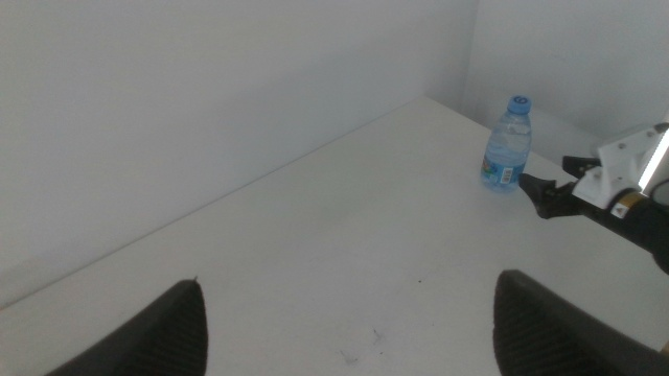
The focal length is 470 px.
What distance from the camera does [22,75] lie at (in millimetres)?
511

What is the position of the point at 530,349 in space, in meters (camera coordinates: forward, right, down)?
(0.100, 0.041, 0.034)

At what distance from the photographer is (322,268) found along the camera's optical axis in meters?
0.689

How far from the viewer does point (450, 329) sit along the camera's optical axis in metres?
0.604

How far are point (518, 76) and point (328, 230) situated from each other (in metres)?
0.550

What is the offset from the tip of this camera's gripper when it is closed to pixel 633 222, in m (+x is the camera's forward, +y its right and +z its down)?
(0.406, 0.326, 0.007)

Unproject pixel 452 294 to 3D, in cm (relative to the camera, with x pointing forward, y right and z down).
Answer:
(64.4, 15.9, 14.3)

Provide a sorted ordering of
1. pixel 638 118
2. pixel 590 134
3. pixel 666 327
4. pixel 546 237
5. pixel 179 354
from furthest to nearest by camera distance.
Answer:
pixel 590 134, pixel 638 118, pixel 546 237, pixel 666 327, pixel 179 354

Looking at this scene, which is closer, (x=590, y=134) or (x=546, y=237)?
(x=546, y=237)

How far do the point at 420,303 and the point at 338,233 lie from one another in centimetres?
17.4

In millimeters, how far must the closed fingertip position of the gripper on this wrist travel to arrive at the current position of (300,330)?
519

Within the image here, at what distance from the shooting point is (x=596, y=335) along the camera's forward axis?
0.277 ft

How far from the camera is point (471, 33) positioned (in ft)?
3.372

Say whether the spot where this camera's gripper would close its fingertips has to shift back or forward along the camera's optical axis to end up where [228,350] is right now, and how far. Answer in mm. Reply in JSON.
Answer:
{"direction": "forward", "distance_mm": 478}

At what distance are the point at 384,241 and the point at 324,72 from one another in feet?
1.015

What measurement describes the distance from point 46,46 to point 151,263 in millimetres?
333

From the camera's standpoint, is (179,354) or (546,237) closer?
(179,354)

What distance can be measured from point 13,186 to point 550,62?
0.903m

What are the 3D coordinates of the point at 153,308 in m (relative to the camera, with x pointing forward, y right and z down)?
(0.100, -0.038, 0.025)

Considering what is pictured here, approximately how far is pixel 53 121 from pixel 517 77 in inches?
33.37

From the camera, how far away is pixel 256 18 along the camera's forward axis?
2.192 feet

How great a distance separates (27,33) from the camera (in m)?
0.492

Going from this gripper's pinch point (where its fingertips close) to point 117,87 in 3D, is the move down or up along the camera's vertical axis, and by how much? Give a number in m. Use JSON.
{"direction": "up", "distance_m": 0.157}

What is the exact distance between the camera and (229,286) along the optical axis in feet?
2.199

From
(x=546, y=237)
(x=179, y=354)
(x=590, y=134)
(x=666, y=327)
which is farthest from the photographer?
(x=590, y=134)

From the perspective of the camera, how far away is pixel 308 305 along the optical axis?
0.642 meters

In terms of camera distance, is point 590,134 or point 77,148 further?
point 590,134
